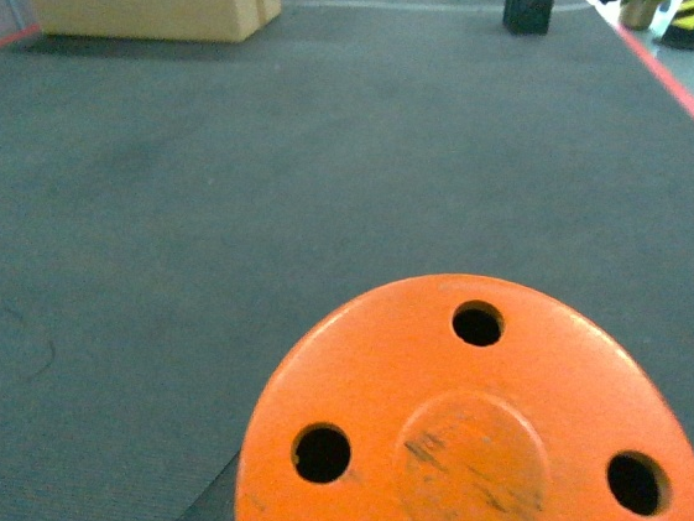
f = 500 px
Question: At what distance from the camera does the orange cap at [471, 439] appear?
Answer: roughly 2.7 inches

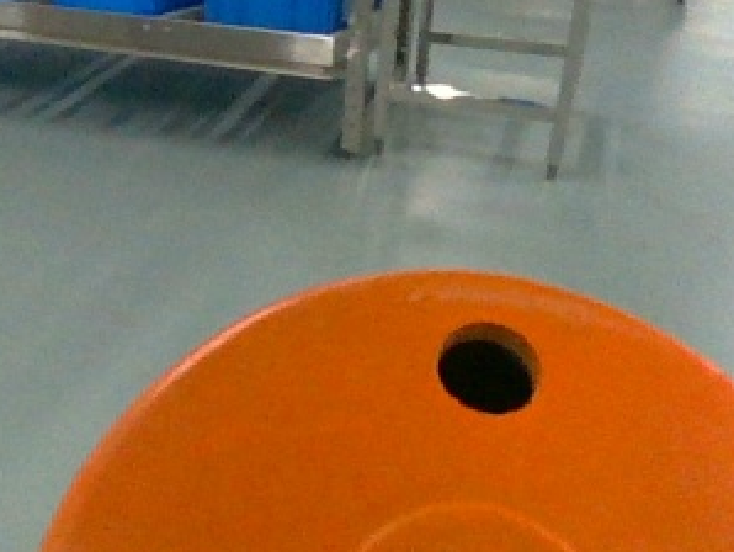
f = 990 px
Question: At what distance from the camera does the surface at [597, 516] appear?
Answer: roughly 3.2 inches

